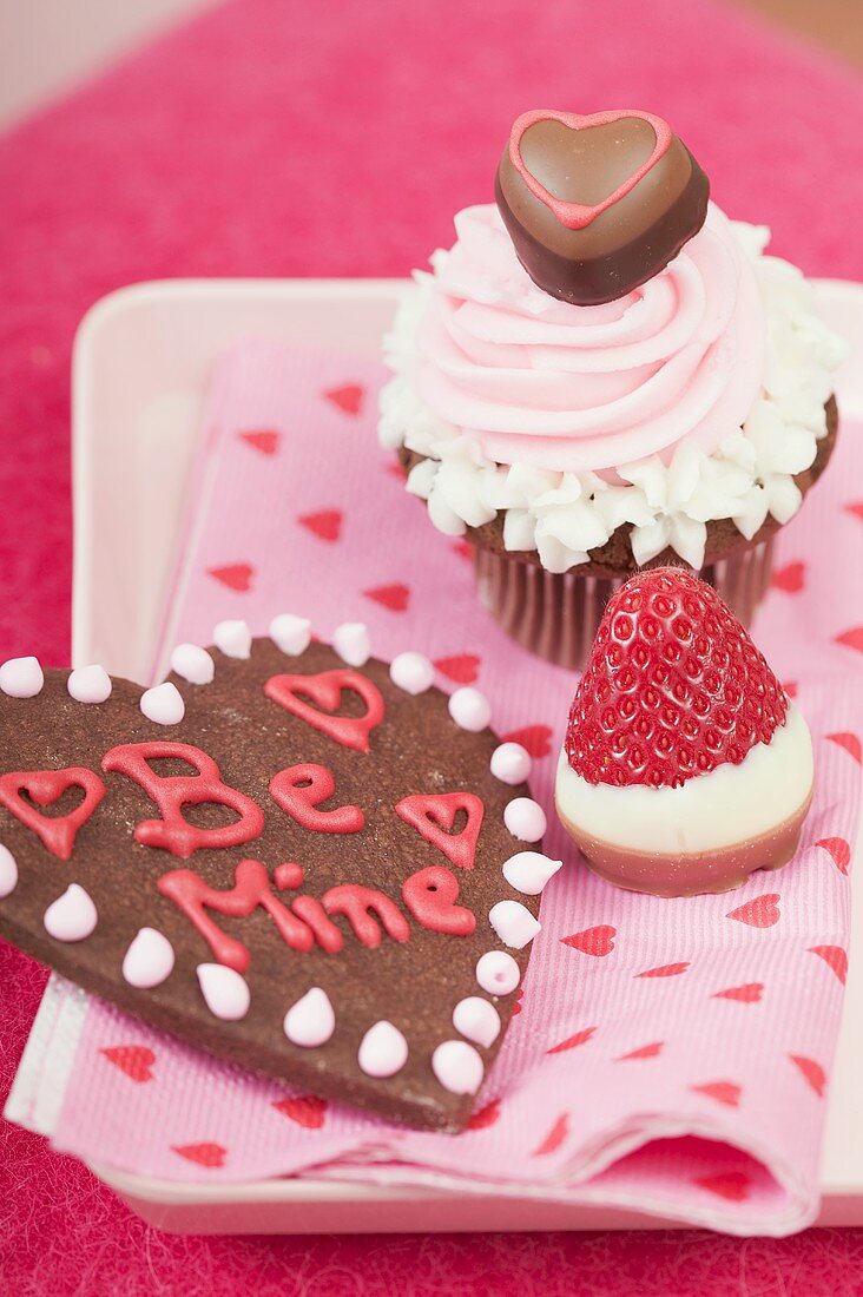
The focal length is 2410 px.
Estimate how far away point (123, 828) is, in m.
0.376
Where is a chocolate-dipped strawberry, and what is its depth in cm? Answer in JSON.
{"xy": [680, 744], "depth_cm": 37.1}
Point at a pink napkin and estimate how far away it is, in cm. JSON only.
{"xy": [612, 972], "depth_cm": 38.1}
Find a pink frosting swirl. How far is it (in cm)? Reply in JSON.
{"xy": [591, 354], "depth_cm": 39.4}
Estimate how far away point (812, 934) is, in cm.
37.8
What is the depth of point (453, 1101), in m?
0.354
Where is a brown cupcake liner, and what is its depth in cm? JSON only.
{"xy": [585, 598], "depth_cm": 42.4}
